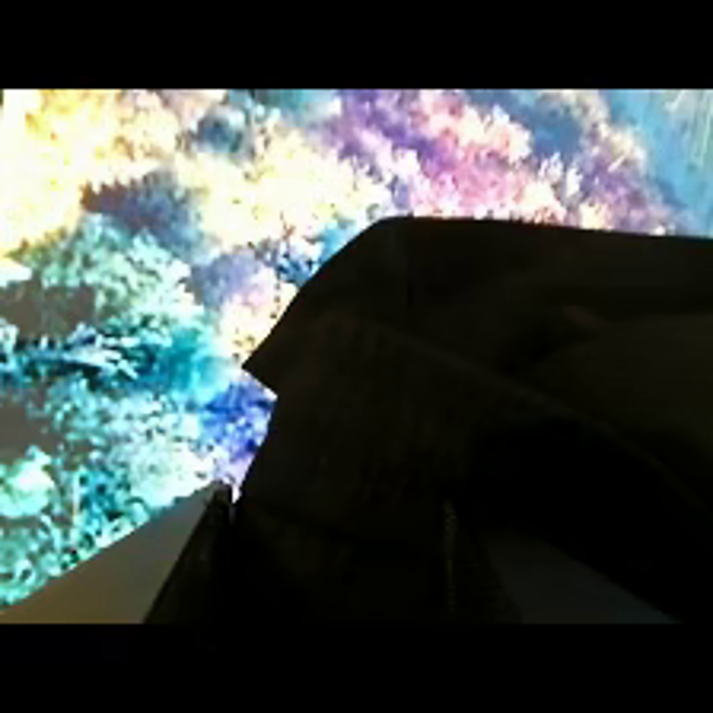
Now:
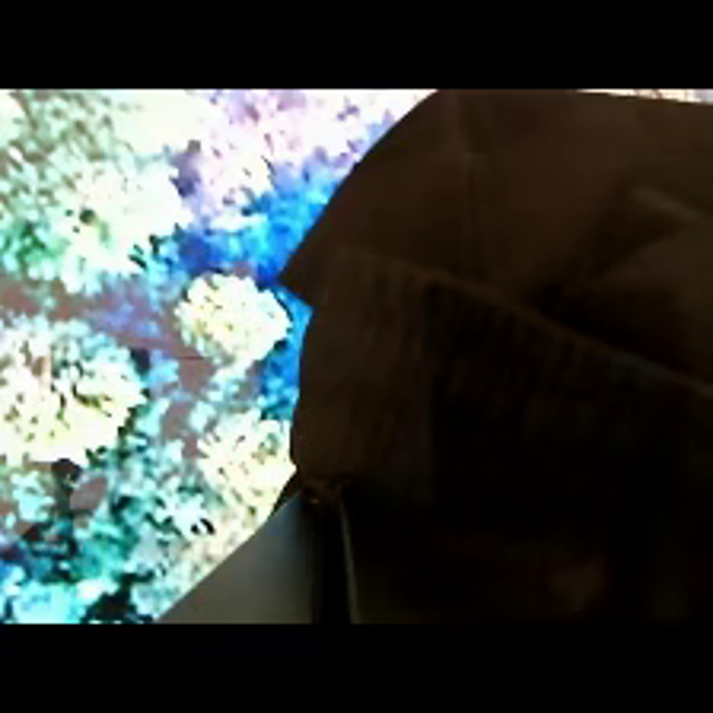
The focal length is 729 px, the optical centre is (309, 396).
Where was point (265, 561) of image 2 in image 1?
on the gripper
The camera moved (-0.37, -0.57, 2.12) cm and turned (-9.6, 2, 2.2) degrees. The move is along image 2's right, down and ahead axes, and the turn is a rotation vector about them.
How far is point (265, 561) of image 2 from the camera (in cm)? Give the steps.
Match in image 1: it moves with the camera, so can't triangulate
Estimated depth ≈ 12.0 cm
